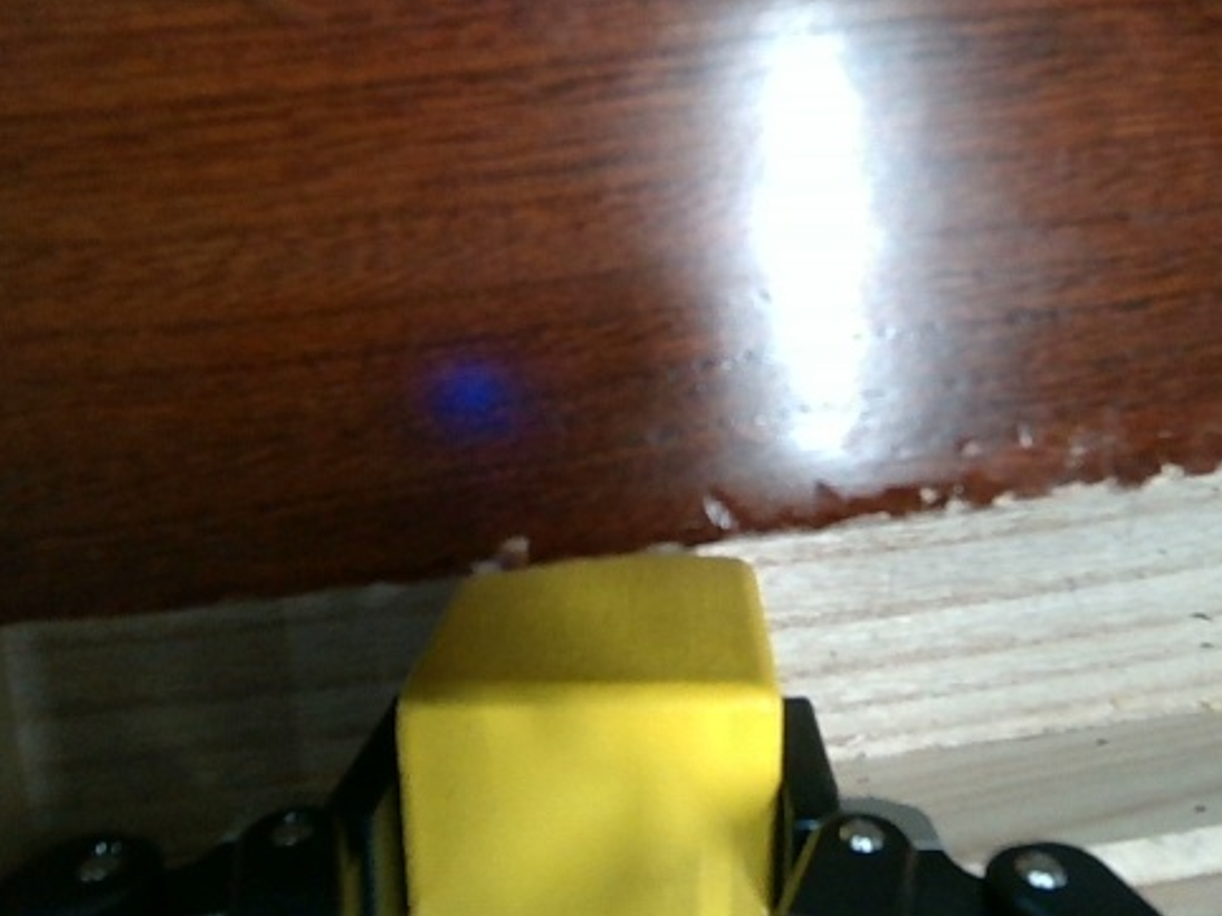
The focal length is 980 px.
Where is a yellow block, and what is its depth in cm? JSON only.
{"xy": [593, 704], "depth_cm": 12.2}
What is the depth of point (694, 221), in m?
0.098
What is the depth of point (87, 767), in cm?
18.0
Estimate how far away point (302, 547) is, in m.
0.096
